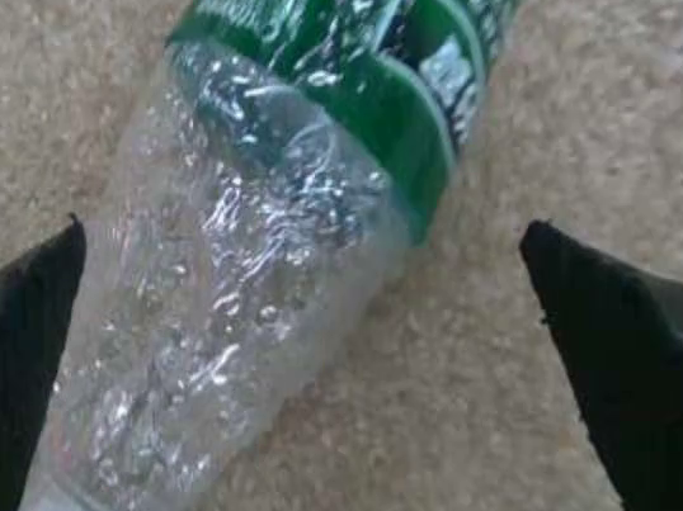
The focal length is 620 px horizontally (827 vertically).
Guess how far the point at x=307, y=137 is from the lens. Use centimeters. 15.2 cm
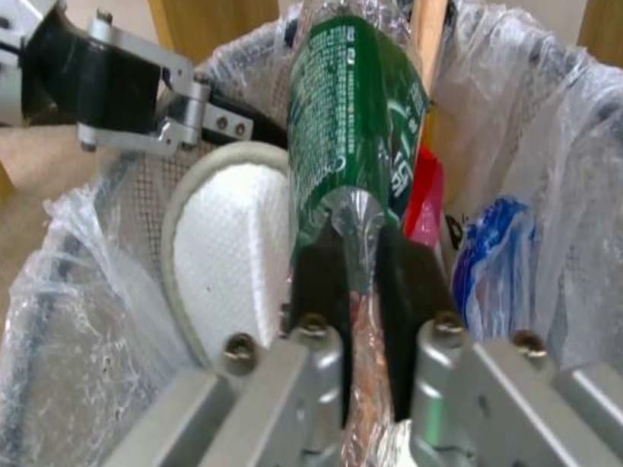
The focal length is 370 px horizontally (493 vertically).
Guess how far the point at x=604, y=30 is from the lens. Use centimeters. 57.6 cm
